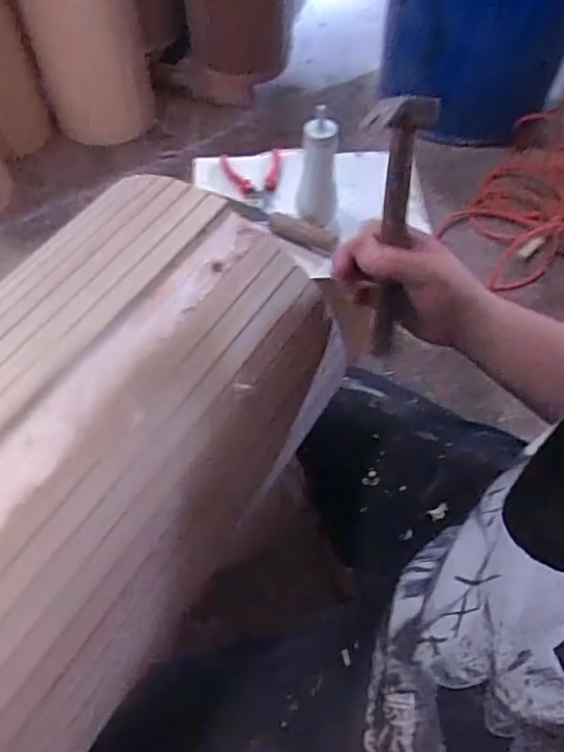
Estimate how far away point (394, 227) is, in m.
0.459
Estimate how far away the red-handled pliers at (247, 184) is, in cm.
100.9
